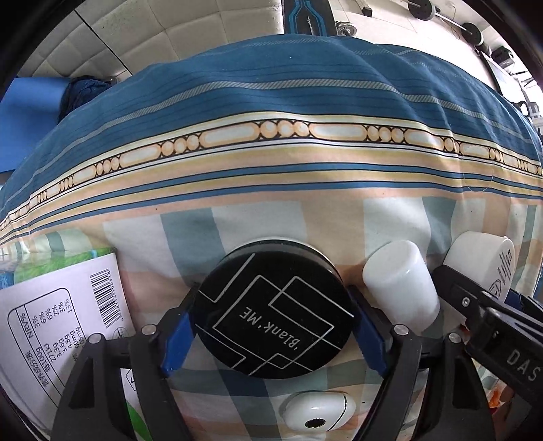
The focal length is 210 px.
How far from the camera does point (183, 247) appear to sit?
98 millimetres

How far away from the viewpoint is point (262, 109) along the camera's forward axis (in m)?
0.082

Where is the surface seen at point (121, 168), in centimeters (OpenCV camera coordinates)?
(-8.4, -3.5, 9.0)

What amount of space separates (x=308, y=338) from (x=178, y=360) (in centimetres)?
6.1

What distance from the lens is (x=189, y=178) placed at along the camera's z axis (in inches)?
3.58

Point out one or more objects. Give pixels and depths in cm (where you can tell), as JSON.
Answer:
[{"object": "white cylinder bottle", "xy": [400, 283], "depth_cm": 7.6}, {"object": "white earbud case", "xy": [319, 412]}, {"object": "white printed box", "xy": [51, 329]}]

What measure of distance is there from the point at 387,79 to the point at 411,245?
0.088 meters

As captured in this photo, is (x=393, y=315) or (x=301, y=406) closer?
(x=393, y=315)

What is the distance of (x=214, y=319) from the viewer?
0.299 ft

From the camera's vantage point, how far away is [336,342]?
0.091 m

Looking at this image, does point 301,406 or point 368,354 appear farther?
point 301,406

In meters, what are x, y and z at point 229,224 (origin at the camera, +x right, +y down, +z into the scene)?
(-0.020, -0.003, 0.095)

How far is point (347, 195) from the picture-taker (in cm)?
9.0

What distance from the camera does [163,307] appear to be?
0.105 m

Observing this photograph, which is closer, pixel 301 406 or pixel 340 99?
pixel 340 99

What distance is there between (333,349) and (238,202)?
0.287 ft

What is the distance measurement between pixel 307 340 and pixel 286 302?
0.025m

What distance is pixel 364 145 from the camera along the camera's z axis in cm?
8.5
